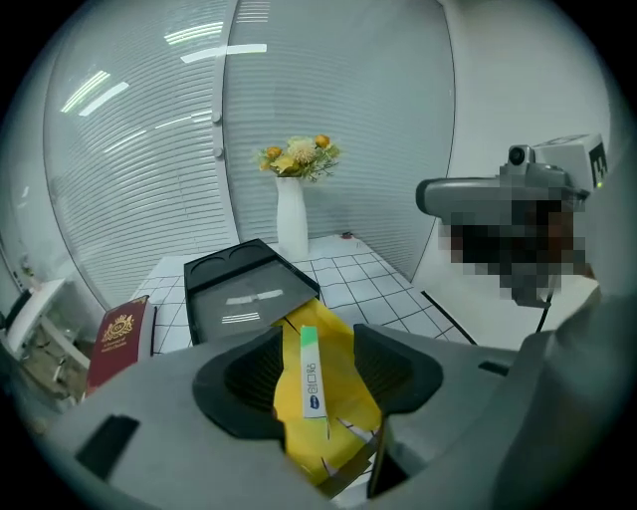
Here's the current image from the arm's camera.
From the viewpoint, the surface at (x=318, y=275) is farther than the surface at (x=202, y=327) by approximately 0.216 meters.
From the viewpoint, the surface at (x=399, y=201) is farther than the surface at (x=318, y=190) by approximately 0.125 meters.
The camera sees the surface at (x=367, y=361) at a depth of 0.076 meters.
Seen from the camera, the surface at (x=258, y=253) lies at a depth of 0.341 meters.
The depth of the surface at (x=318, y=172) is 0.342 meters.
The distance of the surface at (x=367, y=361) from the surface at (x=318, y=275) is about 0.323 meters.
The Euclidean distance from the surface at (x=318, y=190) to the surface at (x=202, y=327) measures 0.530 meters.
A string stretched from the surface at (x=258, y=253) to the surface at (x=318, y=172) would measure 0.244 meters.
